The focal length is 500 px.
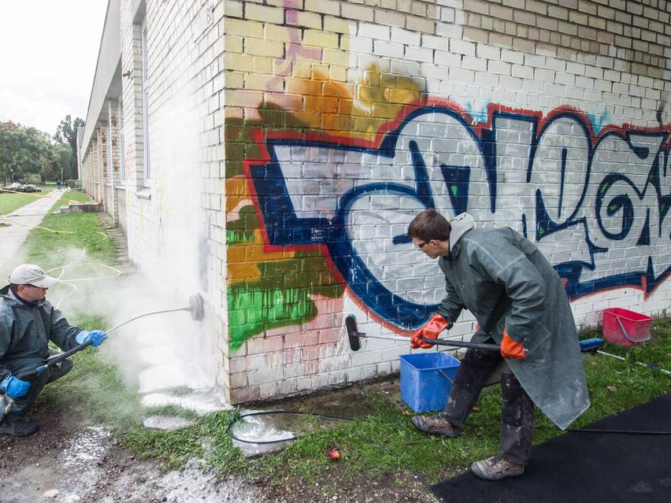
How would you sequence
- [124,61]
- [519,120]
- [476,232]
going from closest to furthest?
[476,232], [519,120], [124,61]

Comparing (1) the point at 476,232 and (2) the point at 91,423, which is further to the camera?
(2) the point at 91,423

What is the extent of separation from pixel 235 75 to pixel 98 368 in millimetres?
2813

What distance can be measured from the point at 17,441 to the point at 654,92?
270 inches

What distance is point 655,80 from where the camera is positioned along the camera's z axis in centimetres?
560

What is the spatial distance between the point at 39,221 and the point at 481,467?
61.3 feet

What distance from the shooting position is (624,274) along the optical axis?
5.72m

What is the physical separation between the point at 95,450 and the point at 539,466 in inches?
112

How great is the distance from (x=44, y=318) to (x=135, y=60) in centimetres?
542

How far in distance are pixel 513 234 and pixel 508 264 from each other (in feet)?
1.05

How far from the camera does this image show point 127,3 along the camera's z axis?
8.42 m

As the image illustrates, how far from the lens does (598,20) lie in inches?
200

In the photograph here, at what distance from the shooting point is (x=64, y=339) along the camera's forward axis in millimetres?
3730

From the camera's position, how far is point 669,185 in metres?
5.93

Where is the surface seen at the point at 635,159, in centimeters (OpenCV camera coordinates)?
(336, -103, 557)

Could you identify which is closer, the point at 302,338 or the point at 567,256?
the point at 302,338

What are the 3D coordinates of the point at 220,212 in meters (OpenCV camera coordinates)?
(-0.83, -0.28, 3.60)

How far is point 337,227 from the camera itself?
3.89 metres

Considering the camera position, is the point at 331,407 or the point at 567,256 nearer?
the point at 331,407

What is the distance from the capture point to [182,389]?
13.0 feet

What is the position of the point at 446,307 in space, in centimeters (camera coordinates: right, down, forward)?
(77, 39, 344)

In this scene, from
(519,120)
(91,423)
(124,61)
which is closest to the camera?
(91,423)

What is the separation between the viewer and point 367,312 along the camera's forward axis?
4112 millimetres
